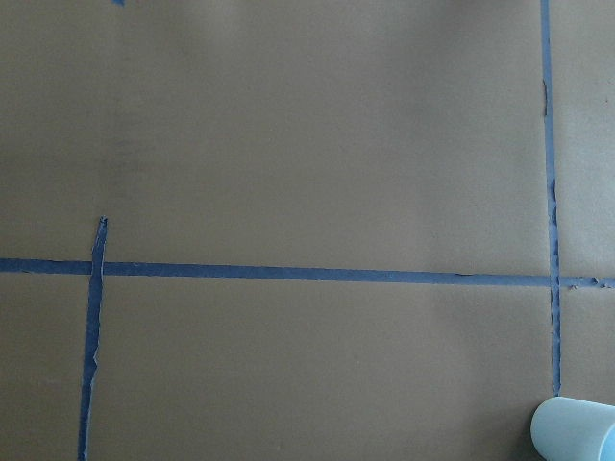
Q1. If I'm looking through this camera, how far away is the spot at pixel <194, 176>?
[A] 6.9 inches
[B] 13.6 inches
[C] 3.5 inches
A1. B

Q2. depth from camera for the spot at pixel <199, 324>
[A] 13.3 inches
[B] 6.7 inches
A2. A

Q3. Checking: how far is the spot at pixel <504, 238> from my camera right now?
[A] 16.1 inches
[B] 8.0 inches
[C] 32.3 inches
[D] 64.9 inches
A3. A

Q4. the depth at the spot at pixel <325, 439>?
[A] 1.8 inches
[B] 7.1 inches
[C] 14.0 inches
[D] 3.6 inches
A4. C

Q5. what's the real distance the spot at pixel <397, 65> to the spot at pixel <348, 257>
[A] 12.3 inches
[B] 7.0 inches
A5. B

